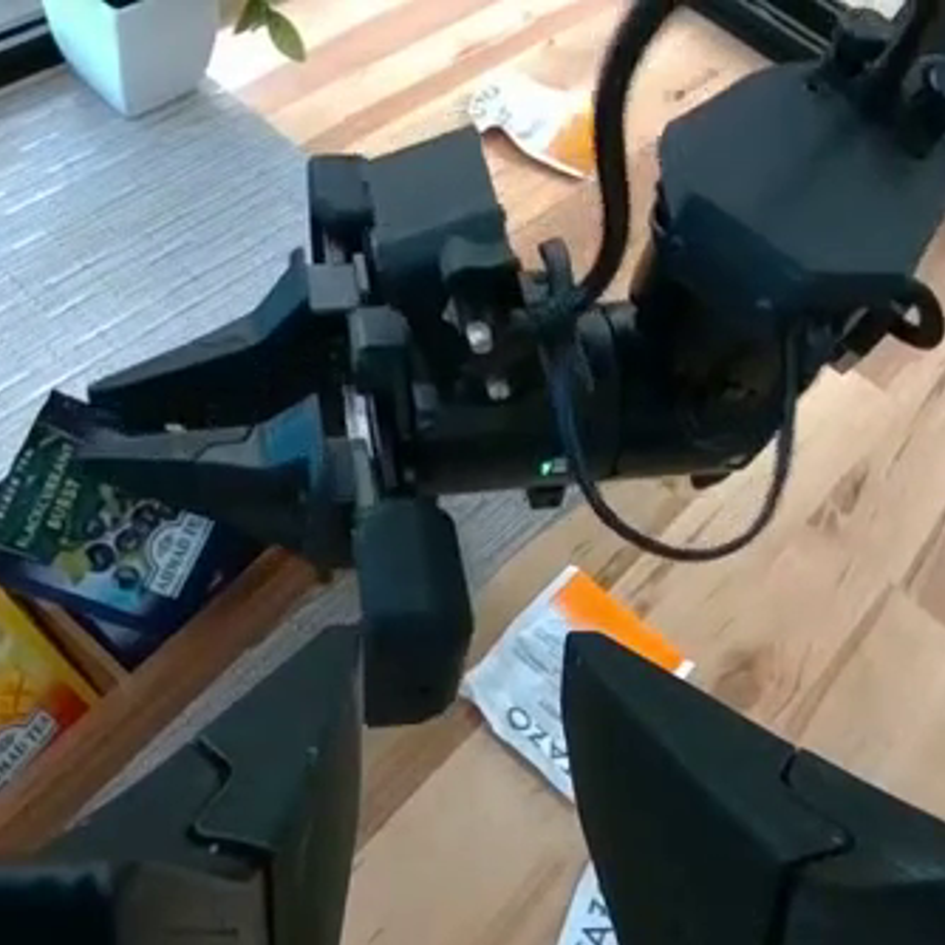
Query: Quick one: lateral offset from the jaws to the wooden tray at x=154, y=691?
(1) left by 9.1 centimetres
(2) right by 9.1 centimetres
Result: (1) left by 9.1 centimetres
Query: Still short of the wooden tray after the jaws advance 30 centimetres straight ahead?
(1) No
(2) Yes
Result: (1) No
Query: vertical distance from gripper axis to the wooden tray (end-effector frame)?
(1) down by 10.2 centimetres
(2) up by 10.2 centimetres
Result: (1) down by 10.2 centimetres
